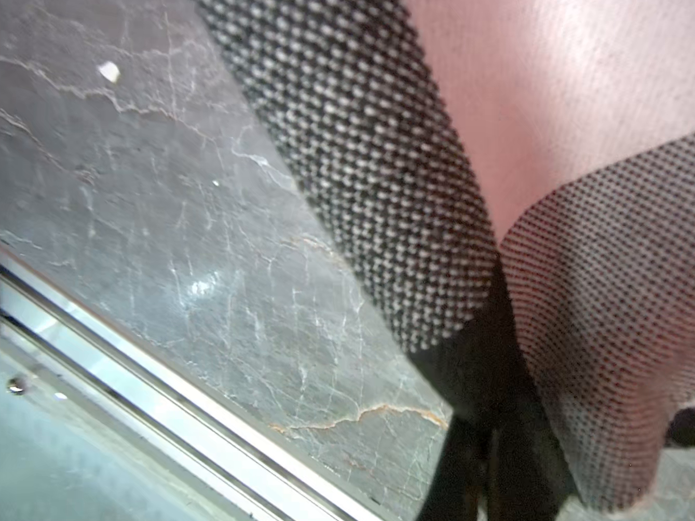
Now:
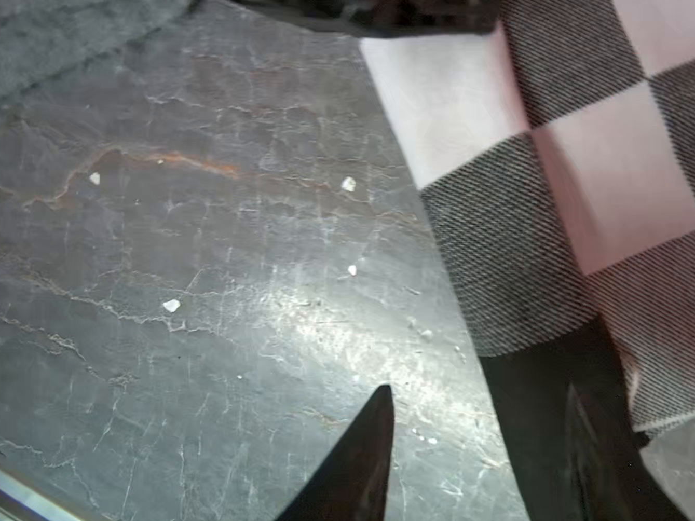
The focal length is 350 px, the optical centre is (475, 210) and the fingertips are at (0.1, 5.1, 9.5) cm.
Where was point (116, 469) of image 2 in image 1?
[114, 277]
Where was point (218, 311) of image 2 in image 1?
[168, 83]
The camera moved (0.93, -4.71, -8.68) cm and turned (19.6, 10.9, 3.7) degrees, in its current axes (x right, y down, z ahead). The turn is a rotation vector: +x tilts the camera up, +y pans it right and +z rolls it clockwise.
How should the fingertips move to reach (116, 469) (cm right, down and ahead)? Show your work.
In image 1: (114, 277)
Lens distortion: small
Corrected for the turn = (114, 277) rotated by (-19.6, -10.9, -3.7) degrees = (-144, 502)
Parallax in x = -144 − 116 = -260 px
Pixels from centre = -144 − 475 = -619 px
Depth = (focal length × move right − pixels from centre × move ahead) / parallax = (350 × 0.93 − (-619) × (-8.68)) / (-260) = (325.5 − 5372.92) / (-260) = -5047.42 / (-260) = 19.4 cm
Right of the camera ≈ -20.0 cm
Down from the camera ≈ 13.5 cm
Offset = (right, down, depth) − fingertips = (-20.0, 13.5, 19.4) − (0.1, 5.1, 9.5) = (-20.1, 8.4, 9.9) cm
If I closed now, would that point be between the fingertips? no
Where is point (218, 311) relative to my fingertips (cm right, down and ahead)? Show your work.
In image 1: (168, 83)
Lens distortion: small
Corrected for the turn = (168, 83) rotated by (-19.6, -10.9, -3.7) degrees = (46, 220)
Parallax in x = 46 − 218 = -172 px
Pixels from centre = 46 − 475 = -429 px
Depth = (focal length × move right − pixels from centre × move ahead) / parallax = (350 × 0.93 − (-429) × (-8.68)) / (-172) = (325.5 − 3723.72) / (-172) = -3398.22 / (-172) = 19.8 cm
Right of the camera ≈ -14.6 cm
Down from the camera ≈ 5.3 cm
Offset = (right, down, depth) − fingertips = (-14.6, 5.3, 19.8) − (0.1, 5.1, 9.5) = (-14.7, 0.2, 10.3) cm
If I closed now, would that point be between the fingertips? no
